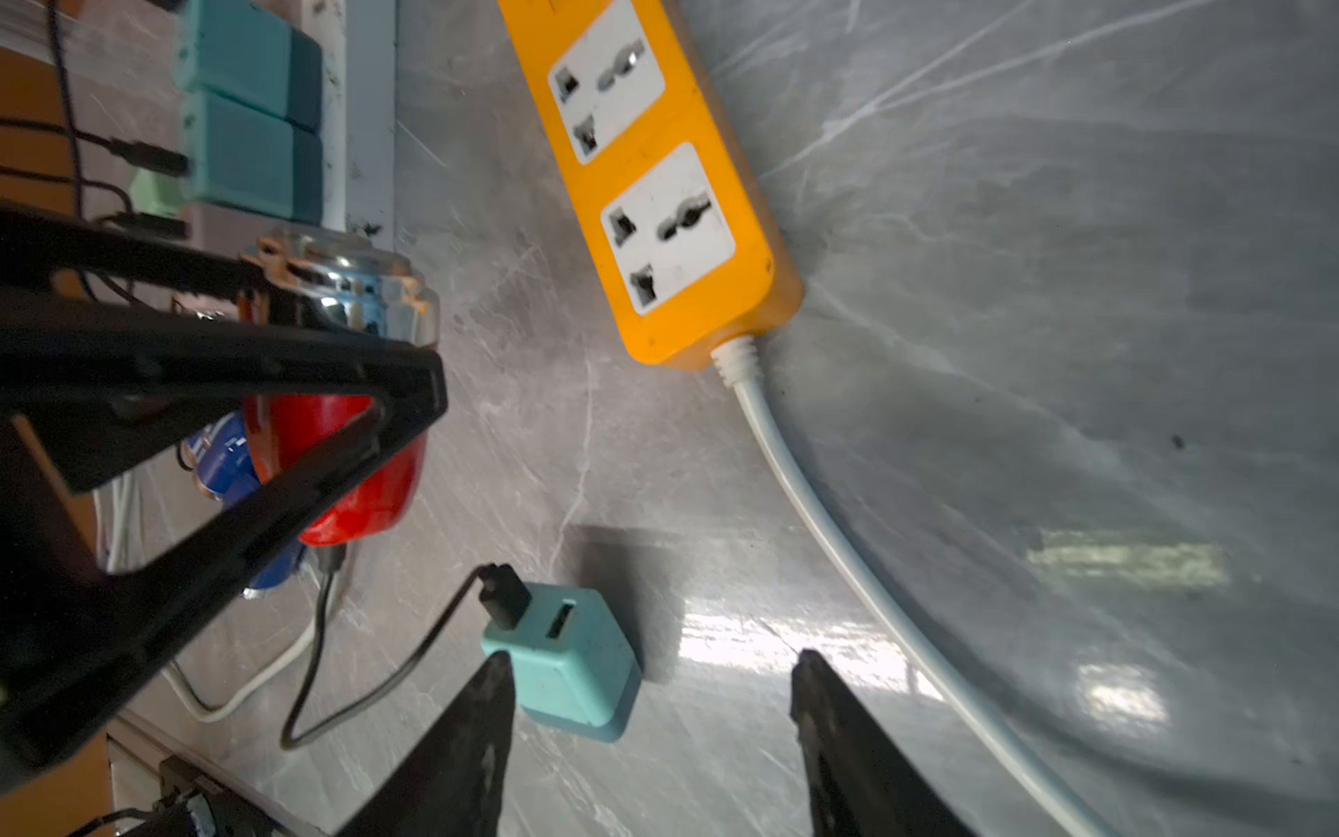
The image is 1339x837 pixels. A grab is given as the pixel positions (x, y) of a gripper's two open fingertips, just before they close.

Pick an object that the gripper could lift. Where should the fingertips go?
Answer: [[518, 537], [648, 735]]

